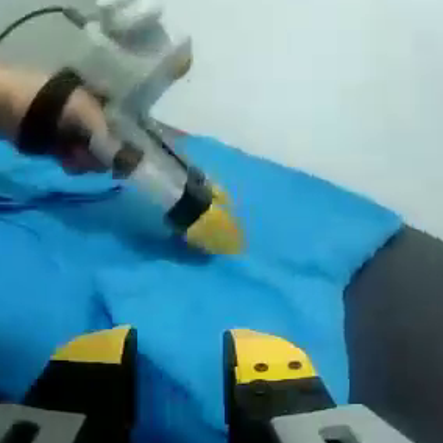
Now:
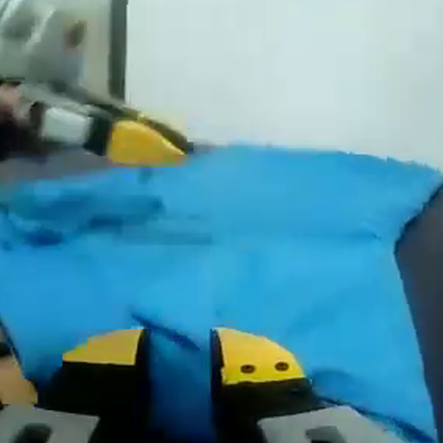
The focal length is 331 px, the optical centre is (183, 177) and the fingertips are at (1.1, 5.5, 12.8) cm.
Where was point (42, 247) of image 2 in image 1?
[0, 215]
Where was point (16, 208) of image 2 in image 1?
out of view
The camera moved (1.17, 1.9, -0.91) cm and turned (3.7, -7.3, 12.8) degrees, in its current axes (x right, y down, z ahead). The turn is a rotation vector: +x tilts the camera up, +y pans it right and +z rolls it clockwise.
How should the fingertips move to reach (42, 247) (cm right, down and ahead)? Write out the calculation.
In image 1: (0, 215)
Lens distortion: too large to triangulate
Depth ≈ 24.6 cm
Right of the camera ≈ -11.4 cm
Down from the camera ≈ 5.6 cm
Offset = (right, down, depth) - fingertips = (-11.4, 5.6, 24.6) - (1.1, 5.5, 12.8) = (-12.5, 0.1, 11.8) cm
Is that point where the fingertips would close? no
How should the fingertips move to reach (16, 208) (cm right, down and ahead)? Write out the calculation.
In image 1: out of view, so can't triangulate
Depth ≈ 30.9 cm
Right of the camera ≈ -17.2 cm
Down from the camera ≈ 3.1 cm
Offset = (right, down, depth) - fingertips = (-17.2, 3.1, 30.9) - (1.1, 5.5, 12.8) = (-18.3, -2.4, 18.1) cm
Is that point where the fingertips would close? no
